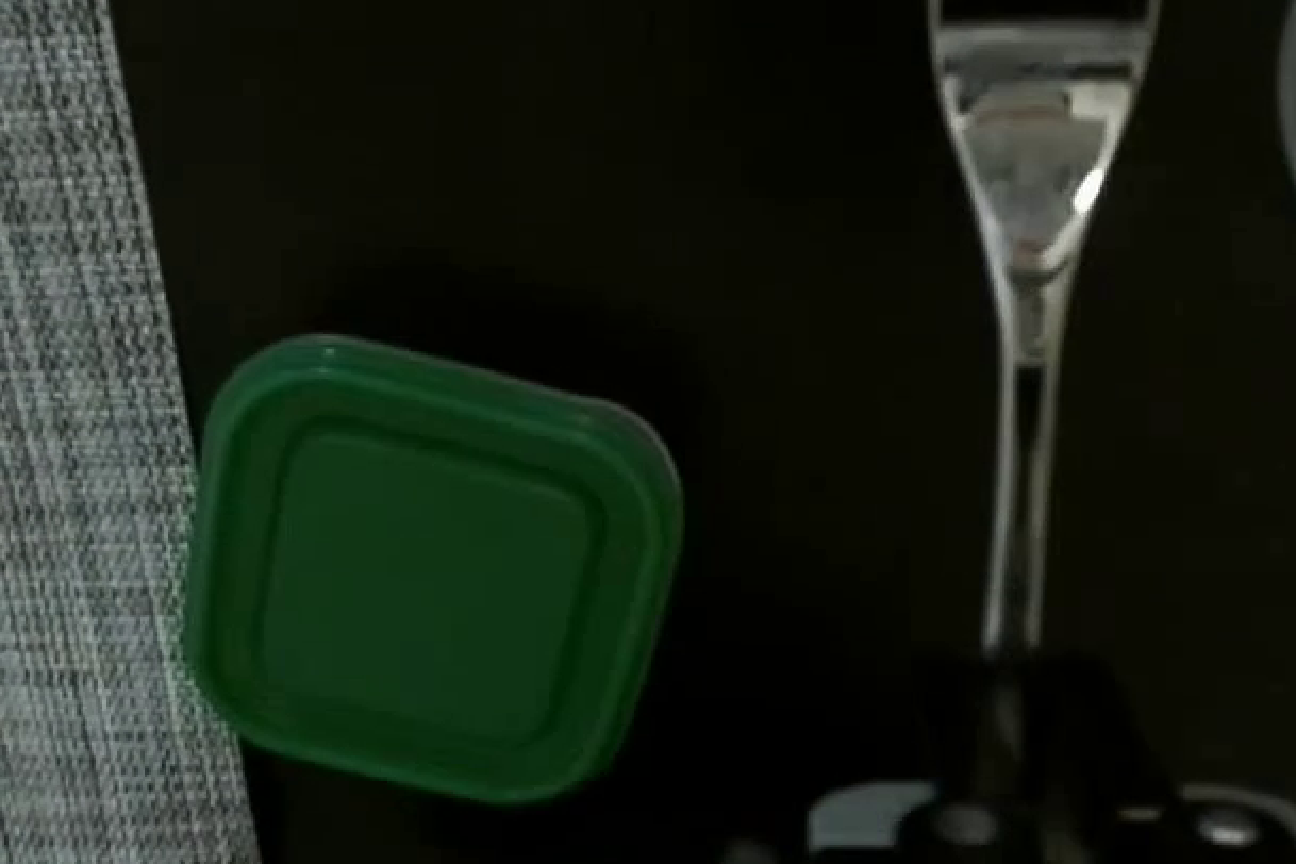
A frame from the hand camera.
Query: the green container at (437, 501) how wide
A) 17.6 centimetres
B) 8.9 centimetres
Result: B) 8.9 centimetres
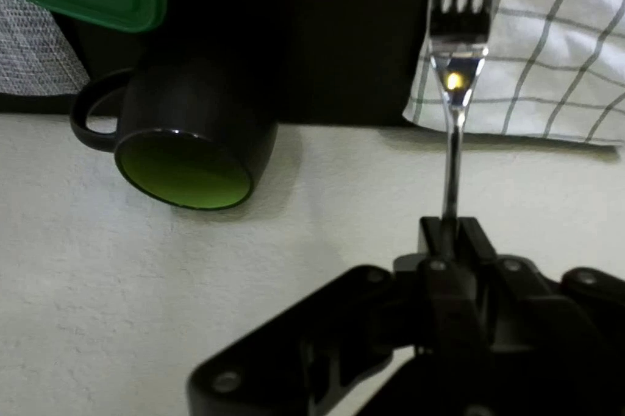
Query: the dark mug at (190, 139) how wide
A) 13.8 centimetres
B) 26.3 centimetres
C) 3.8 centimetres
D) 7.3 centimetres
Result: A) 13.8 centimetres
